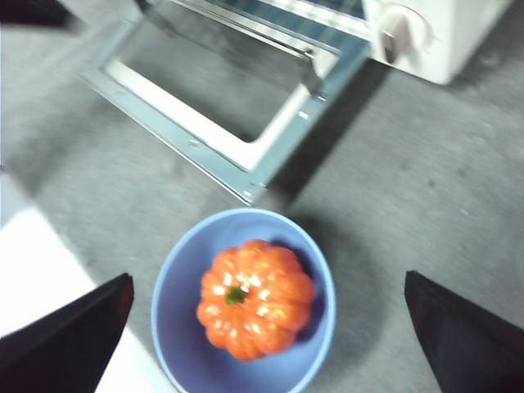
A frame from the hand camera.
The bowl @ 176,327 has a depth from the camera of 279 mm.
To bring the tool in line with the bowl @ 176,327, nudge it left.
The three-part move needed to put the fingertips on the pumpkin @ 255,300 is 10 mm left, 79 mm down and 97 mm forward.
